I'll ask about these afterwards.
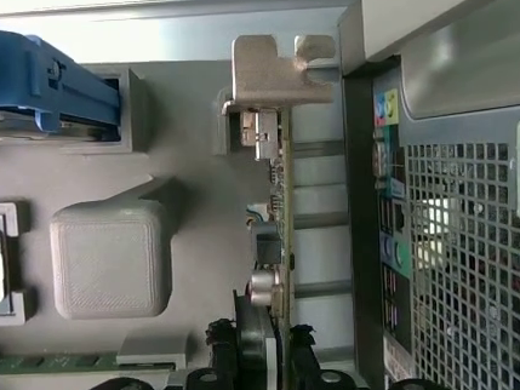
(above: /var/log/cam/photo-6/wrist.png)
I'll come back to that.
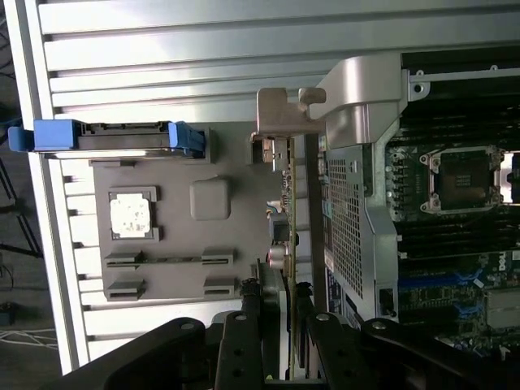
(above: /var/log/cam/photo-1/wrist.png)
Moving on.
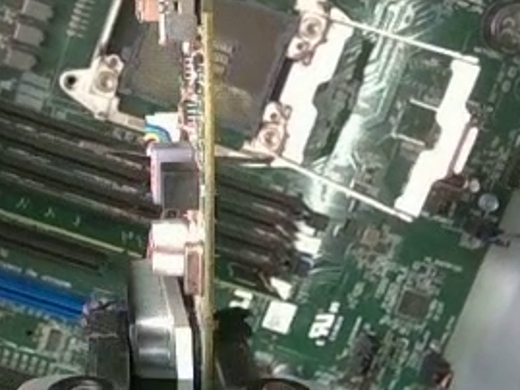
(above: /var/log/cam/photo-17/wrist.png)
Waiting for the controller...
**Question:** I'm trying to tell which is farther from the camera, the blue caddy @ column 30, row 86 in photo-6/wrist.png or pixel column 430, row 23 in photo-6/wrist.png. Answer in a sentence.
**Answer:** Comparing pixel column 430, row 23 in photo-6/wrist.png and the blue caddy @ column 30, row 86 in photo-6/wrist.png, the more distant object is pixel column 430, row 23 in photo-6/wrist.png.

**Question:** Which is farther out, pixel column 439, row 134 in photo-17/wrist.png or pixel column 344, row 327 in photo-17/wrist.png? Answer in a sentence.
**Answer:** Of pixel column 439, row 134 in photo-17/wrist.png and pixel column 344, row 327 in photo-17/wrist.png, the one sitting further away is pixel column 344, row 327 in photo-17/wrist.png.

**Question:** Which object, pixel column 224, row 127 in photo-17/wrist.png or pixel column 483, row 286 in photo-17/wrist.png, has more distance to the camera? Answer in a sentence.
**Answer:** Of pixel column 224, row 127 in photo-17/wrist.png and pixel column 483, row 286 in photo-17/wrist.png, the one sitting further away is pixel column 483, row 286 in photo-17/wrist.png.

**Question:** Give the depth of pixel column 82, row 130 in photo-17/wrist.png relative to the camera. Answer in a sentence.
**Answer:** From the lens, pixel column 82, row 130 in photo-17/wrist.png is about 29.5 cm away.

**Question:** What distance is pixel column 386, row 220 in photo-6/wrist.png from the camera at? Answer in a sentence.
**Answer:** The camera sees pixel column 386, row 220 in photo-6/wrist.png at a depth of 24.4 cm.

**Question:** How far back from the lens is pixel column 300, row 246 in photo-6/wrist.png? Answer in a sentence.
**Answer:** Seen from the camera, pixel column 300, row 246 in photo-6/wrist.png lies at a depth of 27.1 cm.

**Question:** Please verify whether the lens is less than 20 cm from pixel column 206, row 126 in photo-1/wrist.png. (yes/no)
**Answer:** no

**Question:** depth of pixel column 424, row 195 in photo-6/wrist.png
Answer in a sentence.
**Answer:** From the lens, pixel column 424, row 195 in photo-6/wrist.png is about 19.8 cm away.

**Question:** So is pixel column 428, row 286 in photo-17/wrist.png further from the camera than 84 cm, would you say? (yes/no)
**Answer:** no

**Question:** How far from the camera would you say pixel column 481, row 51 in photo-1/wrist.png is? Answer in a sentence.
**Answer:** The distance from the camera to pixel column 481, row 51 in photo-1/wrist.png is 20.6 cm.

